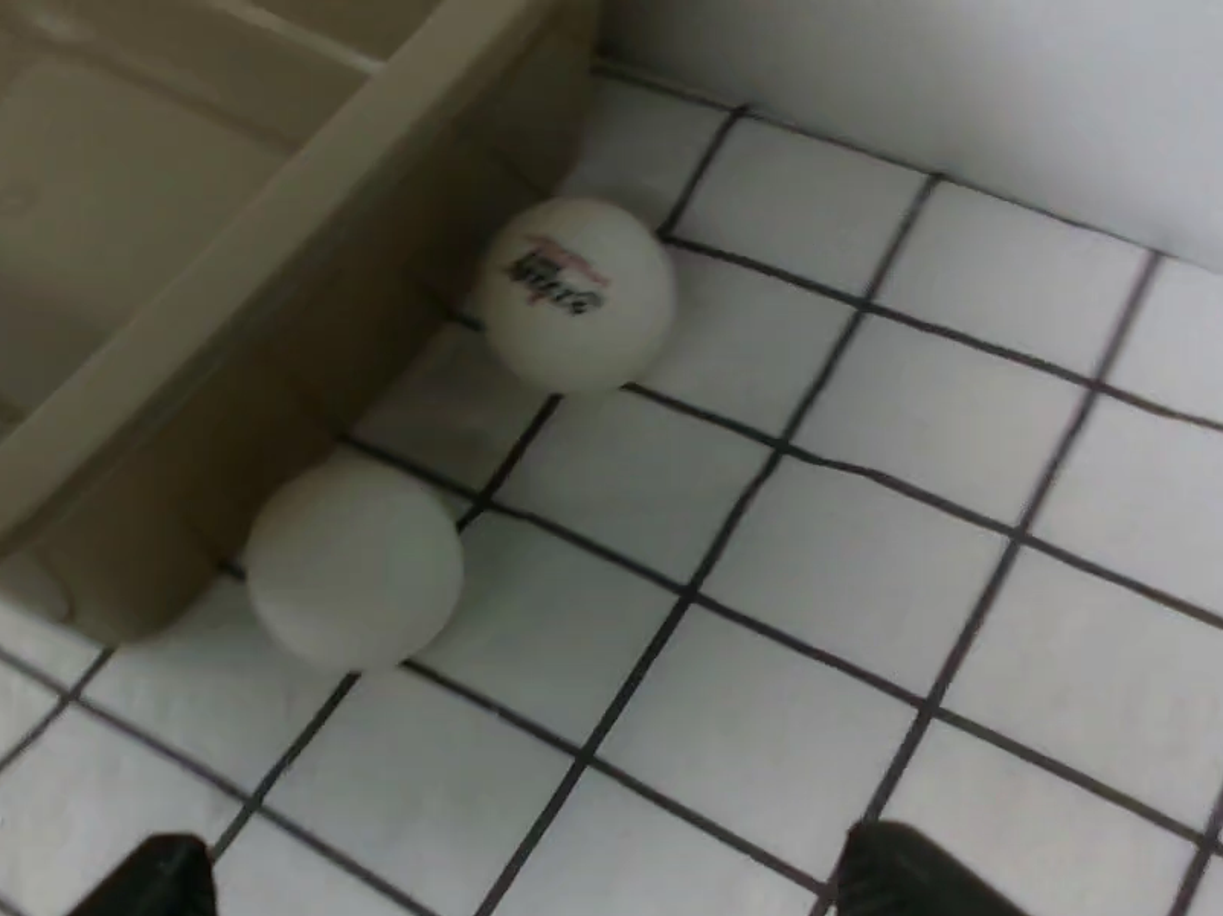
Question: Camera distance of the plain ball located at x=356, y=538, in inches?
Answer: 11 in

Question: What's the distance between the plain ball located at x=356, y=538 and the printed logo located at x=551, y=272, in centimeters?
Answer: 7 cm

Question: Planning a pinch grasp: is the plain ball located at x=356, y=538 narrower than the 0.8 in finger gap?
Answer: no

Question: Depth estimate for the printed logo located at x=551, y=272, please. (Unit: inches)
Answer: 11 in

